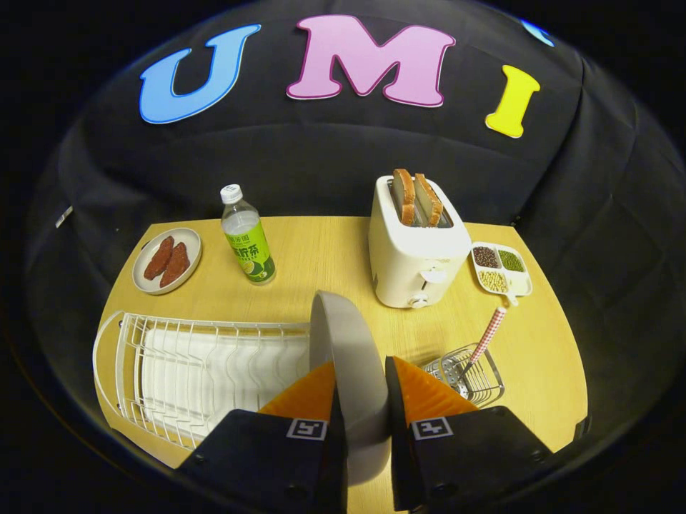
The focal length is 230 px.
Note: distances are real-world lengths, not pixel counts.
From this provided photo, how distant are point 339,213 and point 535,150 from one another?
2.323ft

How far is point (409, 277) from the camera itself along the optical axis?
0.307 meters

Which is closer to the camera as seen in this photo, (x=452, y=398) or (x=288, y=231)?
(x=452, y=398)

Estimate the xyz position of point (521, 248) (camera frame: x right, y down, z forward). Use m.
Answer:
(0.488, -0.035, 0.511)

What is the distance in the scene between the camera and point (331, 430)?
0.062 m

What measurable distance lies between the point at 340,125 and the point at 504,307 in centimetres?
56.8

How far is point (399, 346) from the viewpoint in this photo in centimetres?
33.2

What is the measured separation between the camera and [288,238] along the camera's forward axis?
508 millimetres

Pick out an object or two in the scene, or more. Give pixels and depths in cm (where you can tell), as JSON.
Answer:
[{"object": "wire basket", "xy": [471, 375]}, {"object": "bottle", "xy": [248, 235], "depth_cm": 32.2}]

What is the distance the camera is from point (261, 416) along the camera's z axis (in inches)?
2.56

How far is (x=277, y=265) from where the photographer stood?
17.71 inches

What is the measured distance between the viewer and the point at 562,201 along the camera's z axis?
553 mm

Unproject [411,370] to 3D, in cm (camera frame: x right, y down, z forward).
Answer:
(3.7, 7.3, 11.2)

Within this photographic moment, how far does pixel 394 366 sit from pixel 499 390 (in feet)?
1.004

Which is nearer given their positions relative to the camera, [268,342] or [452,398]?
[452,398]

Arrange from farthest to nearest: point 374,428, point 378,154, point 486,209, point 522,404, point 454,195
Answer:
point 486,209 → point 454,195 → point 378,154 → point 522,404 → point 374,428

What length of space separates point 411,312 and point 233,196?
34.6 centimetres

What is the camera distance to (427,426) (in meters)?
0.056
